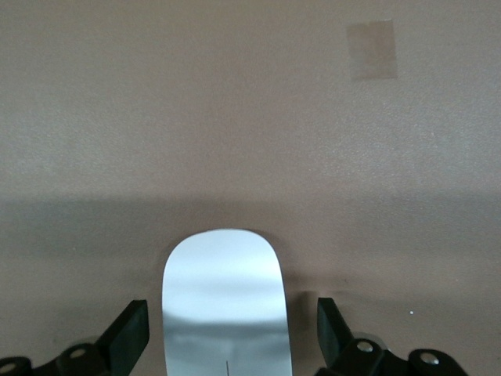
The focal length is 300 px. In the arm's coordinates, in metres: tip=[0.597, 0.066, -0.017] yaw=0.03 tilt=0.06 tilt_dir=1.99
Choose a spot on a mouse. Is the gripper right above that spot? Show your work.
Mouse: at (224, 306)
Going straight down, the gripper lands at: (233, 306)
Error right in the picture ≈ -0.002 m
Error up in the picture ≈ 0.009 m
Picture right, in the arm's axes = (cos(yaw), sin(yaw)) = (cos(0.03), sin(0.03)) = (1.000, 0.030)
Picture up, in the arm's axes = (-sin(yaw), cos(yaw)) = (-0.030, 1.000)
Move = error right × picture right + error up × picture up = -0.002 × (1.000, 0.030) + 0.009 × (-0.030, 1.000) = (-0.002, 0.009) m
New position = tip + move = (0.597, 0.066) + (-0.002, 0.009) = (0.595, 0.075) m
Distance to move = √((-0.002)² + 0.009²) = 0.009 m
Lined up (within 0.02 m)? 0.009 < 0.02, so yes
